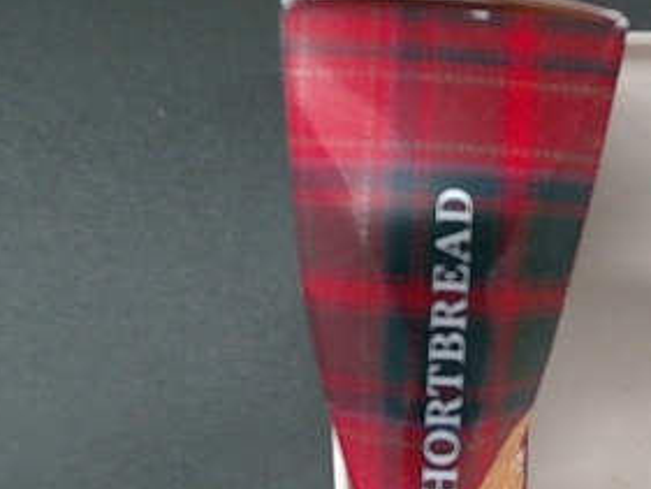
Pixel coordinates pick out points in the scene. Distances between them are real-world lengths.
point [371, 137] / point [619, 128] distance:
148 mm.
measured depth of point [128, 42]:
241 mm.
point [385, 96] camera depth:
106 mm.
depth at point [161, 31]:
240 mm.
point [371, 137] depth value:
107 mm.
point [619, 128] observed depth:
234 mm.
